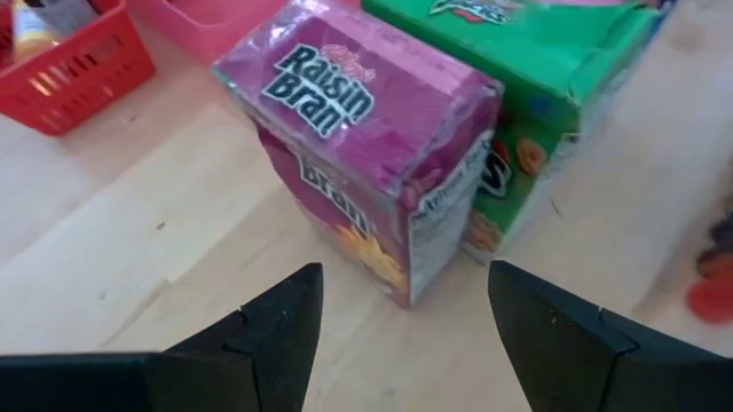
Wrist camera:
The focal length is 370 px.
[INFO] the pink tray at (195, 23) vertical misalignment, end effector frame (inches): up by 3
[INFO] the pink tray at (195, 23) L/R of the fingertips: left
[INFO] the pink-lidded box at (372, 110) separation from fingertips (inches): 2
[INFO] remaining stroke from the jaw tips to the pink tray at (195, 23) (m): 0.13
